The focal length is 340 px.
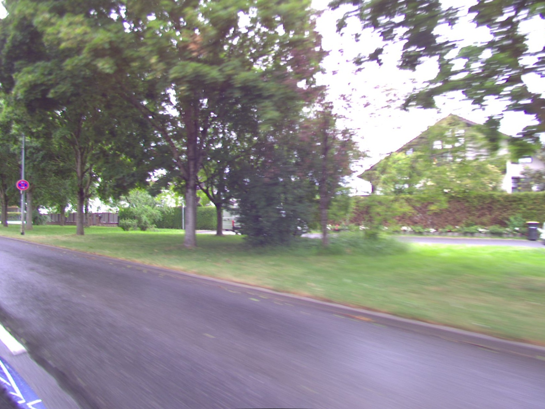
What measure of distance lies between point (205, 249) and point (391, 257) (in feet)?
24.8

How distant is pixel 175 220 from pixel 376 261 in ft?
105

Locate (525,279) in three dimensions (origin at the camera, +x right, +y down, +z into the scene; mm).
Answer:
(5042, 1446, 6717)

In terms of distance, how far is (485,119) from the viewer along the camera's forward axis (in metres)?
8.78

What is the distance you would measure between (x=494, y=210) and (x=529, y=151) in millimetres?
16456

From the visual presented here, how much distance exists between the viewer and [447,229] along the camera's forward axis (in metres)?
24.0

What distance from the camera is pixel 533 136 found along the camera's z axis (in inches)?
267

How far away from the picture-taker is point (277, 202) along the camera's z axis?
10285 mm

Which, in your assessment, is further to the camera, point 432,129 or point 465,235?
point 465,235

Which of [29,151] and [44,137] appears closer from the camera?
[44,137]

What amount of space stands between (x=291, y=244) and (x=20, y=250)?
11.8m

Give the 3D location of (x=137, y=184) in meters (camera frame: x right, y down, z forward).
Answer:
(-5.46, -0.79, 13.76)

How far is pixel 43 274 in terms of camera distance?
337 inches

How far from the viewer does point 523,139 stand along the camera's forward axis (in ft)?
27.5

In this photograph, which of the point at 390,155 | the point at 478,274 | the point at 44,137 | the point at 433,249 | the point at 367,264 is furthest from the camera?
the point at 44,137

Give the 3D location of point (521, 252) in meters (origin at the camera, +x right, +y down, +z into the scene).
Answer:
(9.67, 1.82, 13.10)

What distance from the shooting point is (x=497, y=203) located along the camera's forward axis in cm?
2243

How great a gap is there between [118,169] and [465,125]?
15439 mm

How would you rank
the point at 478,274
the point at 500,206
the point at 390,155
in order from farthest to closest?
the point at 500,206, the point at 390,155, the point at 478,274

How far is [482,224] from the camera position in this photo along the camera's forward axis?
2290cm

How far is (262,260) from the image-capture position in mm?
10708

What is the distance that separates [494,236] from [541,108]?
18733 millimetres
